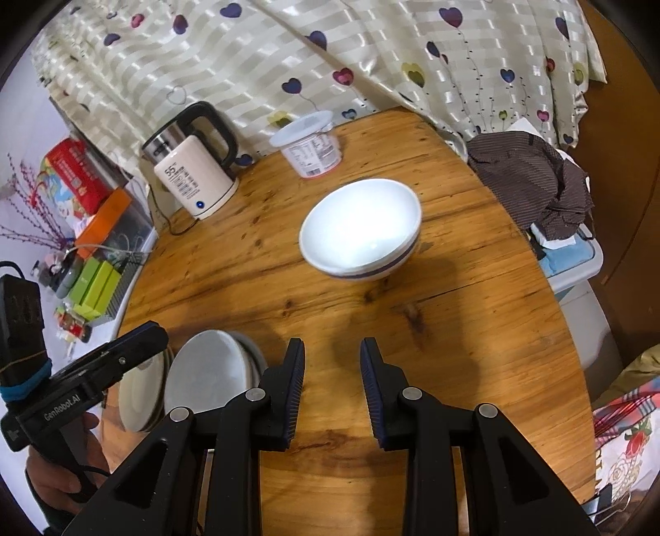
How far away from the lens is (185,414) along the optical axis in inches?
2.44

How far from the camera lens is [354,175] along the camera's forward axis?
0.373m

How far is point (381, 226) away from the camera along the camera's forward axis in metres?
0.248

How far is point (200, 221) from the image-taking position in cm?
53.8

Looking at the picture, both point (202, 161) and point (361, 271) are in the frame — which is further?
point (202, 161)

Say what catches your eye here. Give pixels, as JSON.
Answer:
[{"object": "blue band", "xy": [390, 264]}]

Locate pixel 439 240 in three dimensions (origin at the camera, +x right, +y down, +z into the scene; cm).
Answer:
(11.3, -4.1, 24.2)

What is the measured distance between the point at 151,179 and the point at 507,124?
108.0 cm

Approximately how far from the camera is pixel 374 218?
0.817ft

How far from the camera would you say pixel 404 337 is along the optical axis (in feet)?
0.670

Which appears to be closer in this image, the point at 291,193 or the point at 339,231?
the point at 339,231

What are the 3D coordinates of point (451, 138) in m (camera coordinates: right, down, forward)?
(0.299, -0.348, 0.502)

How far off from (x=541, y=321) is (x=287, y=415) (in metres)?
0.206

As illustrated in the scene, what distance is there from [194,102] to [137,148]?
253 mm

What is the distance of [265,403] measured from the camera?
72mm

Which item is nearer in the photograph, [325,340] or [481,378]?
[481,378]

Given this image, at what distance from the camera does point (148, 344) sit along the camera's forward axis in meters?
0.138

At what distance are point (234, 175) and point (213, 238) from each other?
19.8 cm
